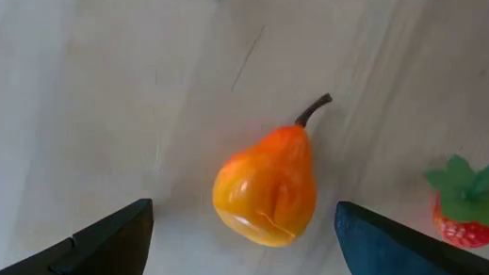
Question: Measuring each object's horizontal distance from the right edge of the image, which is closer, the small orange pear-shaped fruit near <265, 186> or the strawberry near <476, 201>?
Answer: The strawberry

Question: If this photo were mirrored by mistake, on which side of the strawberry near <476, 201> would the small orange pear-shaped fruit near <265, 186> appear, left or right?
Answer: Right

